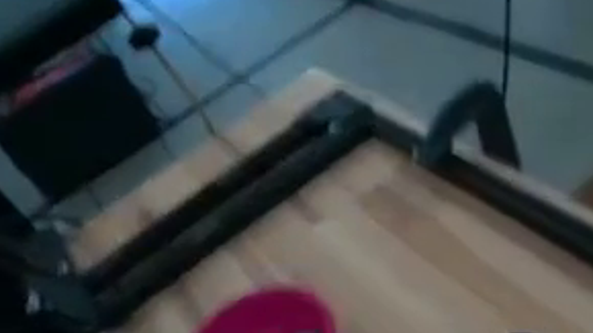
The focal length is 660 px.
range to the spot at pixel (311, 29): 9.7 feet
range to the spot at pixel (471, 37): 7.9 feet
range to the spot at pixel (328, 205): 2.0 feet
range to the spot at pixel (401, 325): 1.5 feet
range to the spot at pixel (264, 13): 10.7 feet
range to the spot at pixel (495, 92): 1.9 feet
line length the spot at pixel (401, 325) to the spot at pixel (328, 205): 0.5 feet
